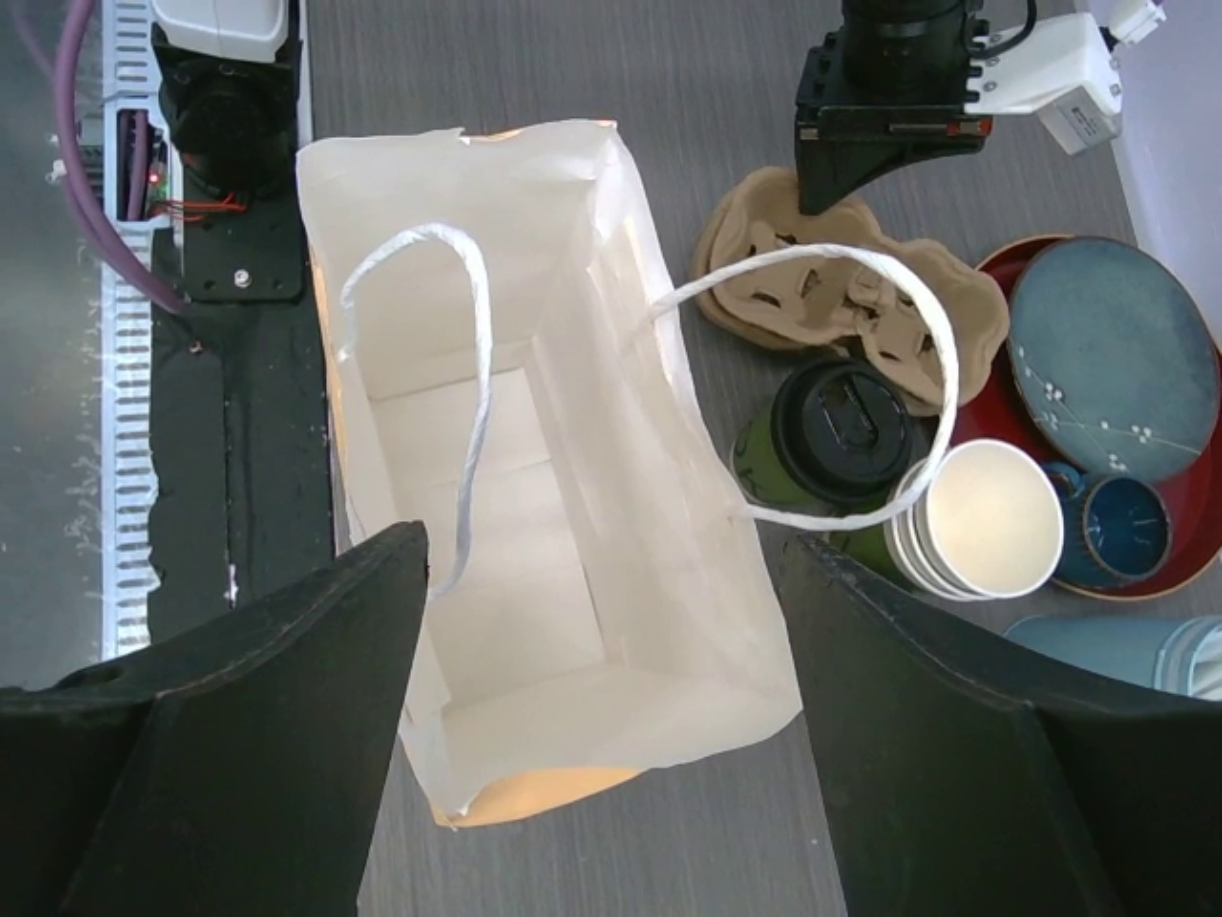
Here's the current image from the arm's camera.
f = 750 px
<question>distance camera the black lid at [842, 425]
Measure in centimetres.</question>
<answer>43.2 cm</answer>
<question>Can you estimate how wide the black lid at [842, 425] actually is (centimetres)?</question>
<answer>8.2 cm</answer>
